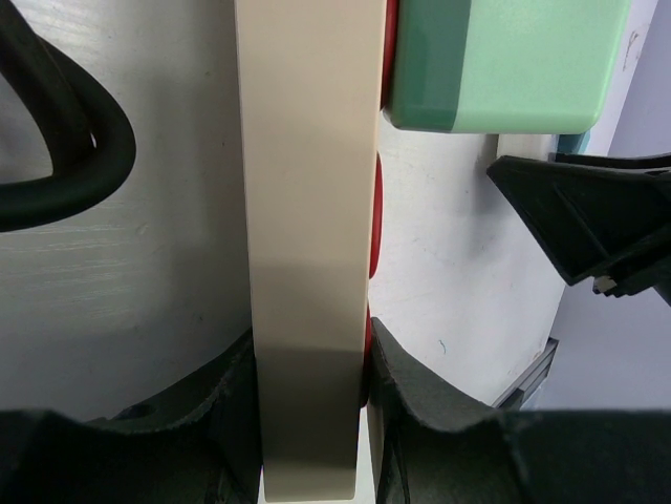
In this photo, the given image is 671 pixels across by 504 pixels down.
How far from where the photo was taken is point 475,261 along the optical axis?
299 millimetres

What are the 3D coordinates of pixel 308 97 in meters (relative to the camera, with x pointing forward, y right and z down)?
(0.081, -0.007, -0.032)

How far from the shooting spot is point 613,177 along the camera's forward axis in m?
0.203

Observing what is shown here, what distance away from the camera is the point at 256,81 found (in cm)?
7.9

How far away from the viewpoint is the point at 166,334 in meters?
0.118

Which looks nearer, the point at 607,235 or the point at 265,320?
the point at 265,320

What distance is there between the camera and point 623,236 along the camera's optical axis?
208 millimetres

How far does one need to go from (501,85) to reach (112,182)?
8.1 cm

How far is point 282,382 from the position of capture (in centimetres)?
10.7

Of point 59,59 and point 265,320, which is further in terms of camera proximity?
point 265,320

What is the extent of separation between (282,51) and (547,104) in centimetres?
6.0

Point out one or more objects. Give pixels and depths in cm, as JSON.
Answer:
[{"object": "strip", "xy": [309, 210], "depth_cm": 9.0}, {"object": "green plug", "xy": [503, 63], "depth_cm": 8.7}]

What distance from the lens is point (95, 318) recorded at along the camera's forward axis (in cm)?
10.2

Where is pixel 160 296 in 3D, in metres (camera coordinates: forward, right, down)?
(0.113, -0.051, 0.011)

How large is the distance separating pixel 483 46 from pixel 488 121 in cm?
1.6

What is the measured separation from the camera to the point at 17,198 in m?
0.058

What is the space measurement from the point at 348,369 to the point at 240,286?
0.048 metres

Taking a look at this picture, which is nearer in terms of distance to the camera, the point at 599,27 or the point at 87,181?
the point at 87,181
